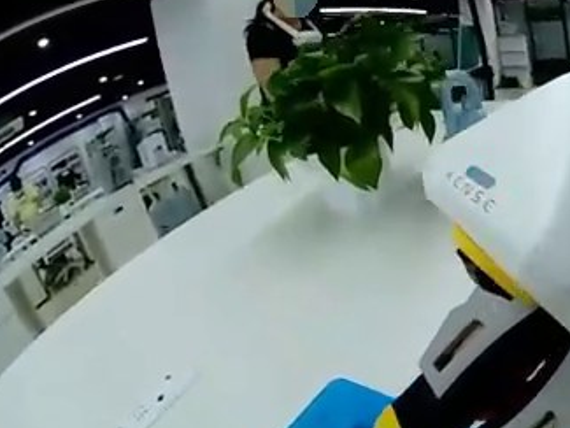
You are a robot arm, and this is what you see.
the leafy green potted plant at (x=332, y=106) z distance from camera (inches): 20
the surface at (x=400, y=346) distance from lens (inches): 13
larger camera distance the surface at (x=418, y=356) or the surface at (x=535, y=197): surface at (x=418, y=356)
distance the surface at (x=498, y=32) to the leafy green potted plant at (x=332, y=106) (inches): 233
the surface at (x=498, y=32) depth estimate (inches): 183
